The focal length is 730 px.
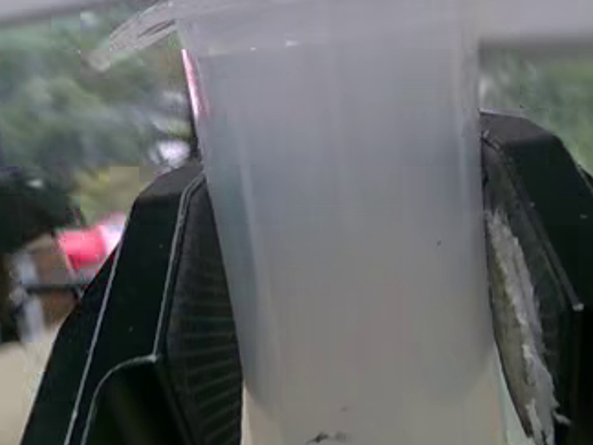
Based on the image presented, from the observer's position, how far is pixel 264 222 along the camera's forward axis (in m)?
0.08

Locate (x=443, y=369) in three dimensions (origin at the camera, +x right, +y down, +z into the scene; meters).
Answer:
(0.018, 0.017, 0.089)

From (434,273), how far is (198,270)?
0.03 m

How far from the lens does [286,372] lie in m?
0.09

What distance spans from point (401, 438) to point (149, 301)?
41 millimetres

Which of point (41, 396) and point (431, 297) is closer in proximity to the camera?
point (41, 396)

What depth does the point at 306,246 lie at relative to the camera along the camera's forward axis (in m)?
0.08

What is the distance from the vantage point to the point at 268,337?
0.09 m

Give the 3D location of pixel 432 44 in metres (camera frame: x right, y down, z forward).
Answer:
(0.014, -0.018, 0.073)

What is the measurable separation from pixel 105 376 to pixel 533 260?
0.04 meters

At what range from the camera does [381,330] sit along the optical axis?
3.38 inches

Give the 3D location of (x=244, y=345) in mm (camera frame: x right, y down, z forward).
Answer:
(-6, 14, 88)

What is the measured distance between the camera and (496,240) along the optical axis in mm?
83

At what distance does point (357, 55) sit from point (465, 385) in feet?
0.14

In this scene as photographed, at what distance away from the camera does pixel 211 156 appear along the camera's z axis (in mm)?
80

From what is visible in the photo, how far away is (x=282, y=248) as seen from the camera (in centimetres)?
8.1

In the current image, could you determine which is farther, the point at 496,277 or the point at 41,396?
the point at 496,277

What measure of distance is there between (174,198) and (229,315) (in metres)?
0.02

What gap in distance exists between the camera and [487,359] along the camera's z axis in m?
0.09

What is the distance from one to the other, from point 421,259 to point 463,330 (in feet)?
0.04
